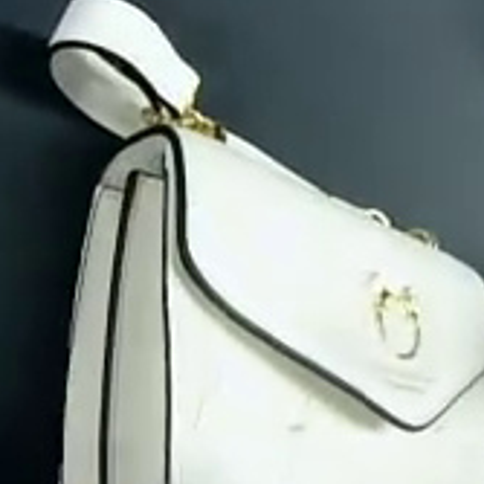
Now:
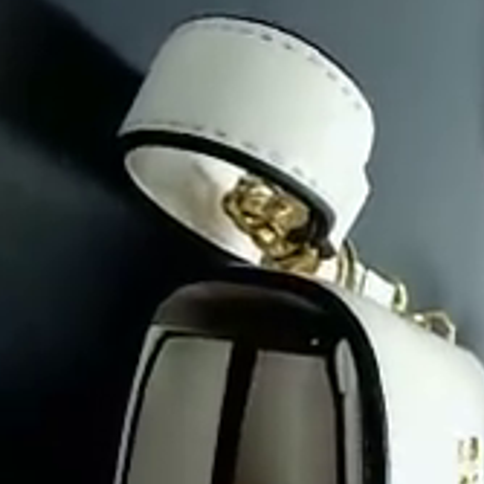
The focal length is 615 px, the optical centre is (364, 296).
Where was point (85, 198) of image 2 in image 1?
[47, 126]
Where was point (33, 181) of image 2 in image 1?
[11, 118]
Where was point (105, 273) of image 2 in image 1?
[66, 168]
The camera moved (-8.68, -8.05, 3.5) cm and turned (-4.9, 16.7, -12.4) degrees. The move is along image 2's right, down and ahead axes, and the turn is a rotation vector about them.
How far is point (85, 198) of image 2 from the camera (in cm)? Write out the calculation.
Same point in image 1: (47, 126)
Lens distortion: too large to triangulate
Estimated depth ≈ 10.6 cm
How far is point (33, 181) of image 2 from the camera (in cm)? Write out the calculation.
Same point in image 1: (11, 118)
Lens distortion: too large to triangulate
Estimated depth ≈ 9.3 cm
